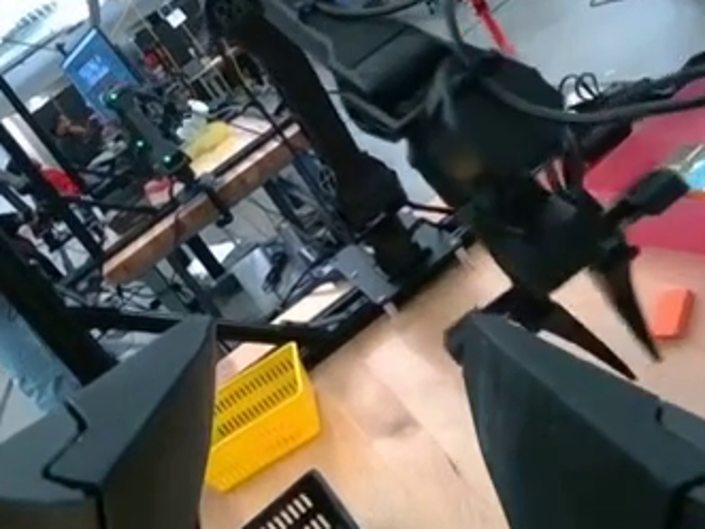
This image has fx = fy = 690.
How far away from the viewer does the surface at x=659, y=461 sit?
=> About 67 millimeters
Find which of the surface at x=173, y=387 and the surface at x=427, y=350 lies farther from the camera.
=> The surface at x=427, y=350
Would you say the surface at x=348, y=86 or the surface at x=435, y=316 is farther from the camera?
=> The surface at x=435, y=316
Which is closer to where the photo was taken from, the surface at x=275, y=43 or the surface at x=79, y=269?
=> The surface at x=275, y=43
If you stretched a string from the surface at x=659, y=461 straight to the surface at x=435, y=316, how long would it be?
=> About 708 millimeters
